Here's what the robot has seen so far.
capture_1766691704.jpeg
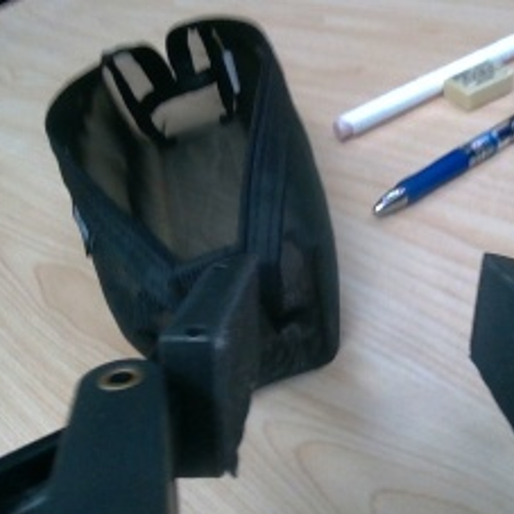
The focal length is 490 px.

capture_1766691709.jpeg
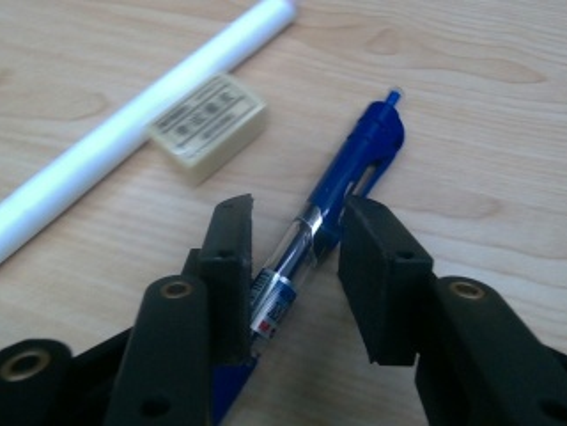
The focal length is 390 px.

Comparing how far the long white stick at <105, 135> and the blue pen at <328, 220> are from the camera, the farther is the long white stick.
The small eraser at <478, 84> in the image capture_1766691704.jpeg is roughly 2 centimeters across.
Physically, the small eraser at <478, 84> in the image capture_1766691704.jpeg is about 4 centimeters in length.
